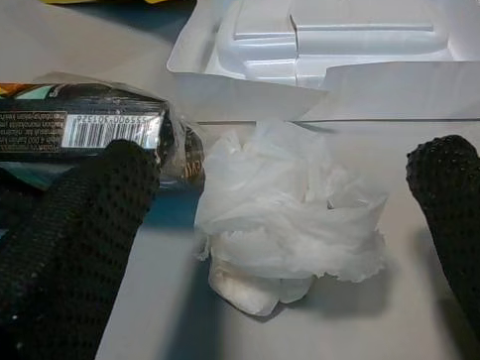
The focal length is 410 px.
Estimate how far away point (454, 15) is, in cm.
20.3
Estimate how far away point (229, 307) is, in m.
0.117
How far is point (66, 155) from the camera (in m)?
0.126
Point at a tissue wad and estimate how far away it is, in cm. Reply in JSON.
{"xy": [286, 232], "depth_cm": 10.6}
